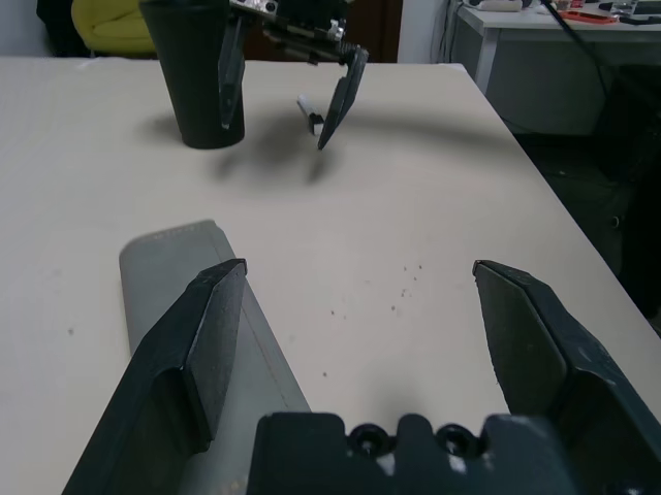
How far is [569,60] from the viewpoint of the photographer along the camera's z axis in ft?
5.984

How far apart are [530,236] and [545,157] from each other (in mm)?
2059

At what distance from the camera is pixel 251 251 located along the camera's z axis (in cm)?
25.5

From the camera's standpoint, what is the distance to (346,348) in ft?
0.639

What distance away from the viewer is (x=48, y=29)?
171.4 centimetres

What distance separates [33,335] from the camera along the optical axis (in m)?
0.201

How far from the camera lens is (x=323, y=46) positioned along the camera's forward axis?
0.294m

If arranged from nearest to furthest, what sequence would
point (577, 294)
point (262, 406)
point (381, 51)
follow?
point (262, 406) → point (577, 294) → point (381, 51)

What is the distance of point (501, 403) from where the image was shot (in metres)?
0.170

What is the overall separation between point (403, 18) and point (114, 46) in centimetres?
114.6

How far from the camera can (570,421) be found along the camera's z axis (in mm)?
78

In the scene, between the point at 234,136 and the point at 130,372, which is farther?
the point at 234,136

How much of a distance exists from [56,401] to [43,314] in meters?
0.062

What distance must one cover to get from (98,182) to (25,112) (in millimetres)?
230

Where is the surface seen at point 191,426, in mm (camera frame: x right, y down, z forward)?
(-30, 38, 84)

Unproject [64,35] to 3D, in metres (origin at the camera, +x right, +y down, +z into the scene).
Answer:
(-1.148, -0.898, 1.713)

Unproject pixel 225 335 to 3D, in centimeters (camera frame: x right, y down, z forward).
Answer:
(-2.7, 2.3, 10.3)

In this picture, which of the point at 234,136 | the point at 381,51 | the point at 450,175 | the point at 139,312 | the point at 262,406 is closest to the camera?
the point at 262,406

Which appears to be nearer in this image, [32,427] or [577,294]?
[32,427]

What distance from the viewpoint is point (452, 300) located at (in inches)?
8.62

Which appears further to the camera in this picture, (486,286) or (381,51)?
(381,51)

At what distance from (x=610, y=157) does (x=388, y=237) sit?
2.067 metres

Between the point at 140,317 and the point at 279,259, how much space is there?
92 millimetres
